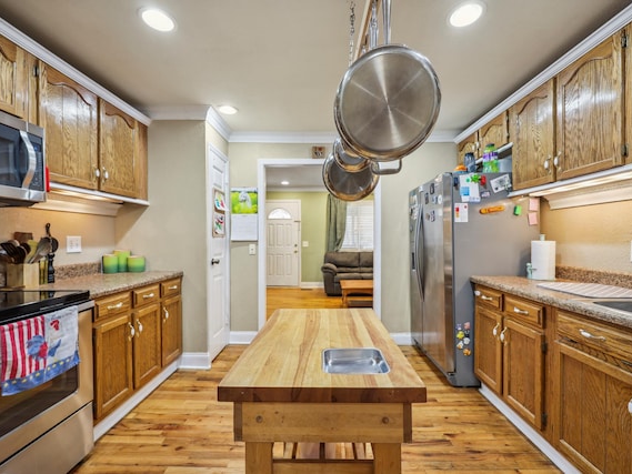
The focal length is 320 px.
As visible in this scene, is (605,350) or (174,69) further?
(174,69)

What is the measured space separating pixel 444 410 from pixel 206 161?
2.87 m

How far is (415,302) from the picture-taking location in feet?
11.3

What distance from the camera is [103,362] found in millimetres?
2011

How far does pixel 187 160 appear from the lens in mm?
3070

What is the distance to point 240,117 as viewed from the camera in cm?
324

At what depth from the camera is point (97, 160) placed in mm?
2381

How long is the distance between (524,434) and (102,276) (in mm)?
3205

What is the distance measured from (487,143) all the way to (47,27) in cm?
333

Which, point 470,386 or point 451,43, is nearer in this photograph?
point 451,43

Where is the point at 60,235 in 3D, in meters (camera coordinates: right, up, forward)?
(-1.91, 0.01, 2.44)

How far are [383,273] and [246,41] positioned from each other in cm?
262

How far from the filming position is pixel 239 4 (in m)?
1.68

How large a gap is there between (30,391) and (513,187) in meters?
3.20

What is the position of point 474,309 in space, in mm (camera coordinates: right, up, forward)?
(1261, -573, 2567)

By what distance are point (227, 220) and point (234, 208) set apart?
181mm

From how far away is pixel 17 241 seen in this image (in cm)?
205

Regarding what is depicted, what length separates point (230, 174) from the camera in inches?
148

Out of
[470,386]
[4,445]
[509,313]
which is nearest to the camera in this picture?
[4,445]

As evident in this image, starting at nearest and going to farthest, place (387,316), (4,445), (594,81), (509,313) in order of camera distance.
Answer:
(4,445) < (594,81) < (509,313) < (387,316)

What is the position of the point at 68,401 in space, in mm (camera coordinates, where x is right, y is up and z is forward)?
(-1273, -846, 1682)

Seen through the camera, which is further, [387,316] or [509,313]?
[387,316]

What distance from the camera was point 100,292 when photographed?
6.38 ft
